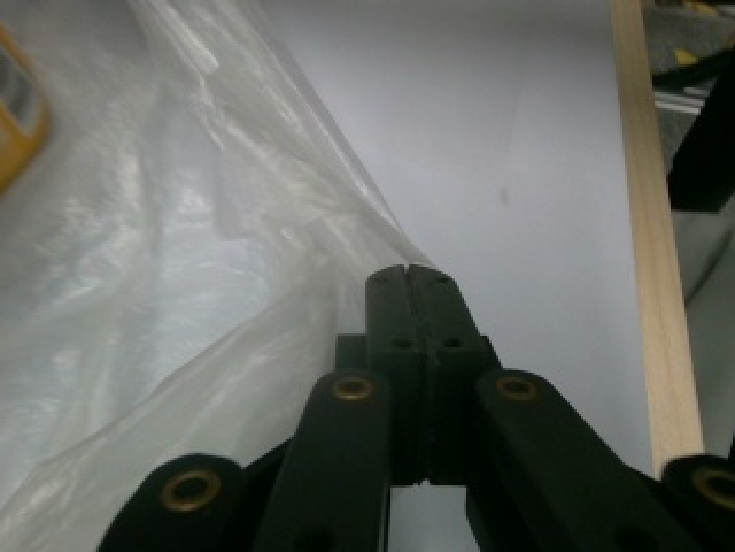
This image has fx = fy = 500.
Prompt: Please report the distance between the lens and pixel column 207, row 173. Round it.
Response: 14 cm

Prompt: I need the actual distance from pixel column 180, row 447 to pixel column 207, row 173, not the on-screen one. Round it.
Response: 8 cm

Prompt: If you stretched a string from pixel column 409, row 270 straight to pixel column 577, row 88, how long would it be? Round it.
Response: 11 cm

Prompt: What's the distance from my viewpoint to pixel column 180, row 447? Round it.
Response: 9 cm

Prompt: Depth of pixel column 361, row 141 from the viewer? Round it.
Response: 15 cm

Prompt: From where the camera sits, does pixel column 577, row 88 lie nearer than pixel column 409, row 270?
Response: Nope

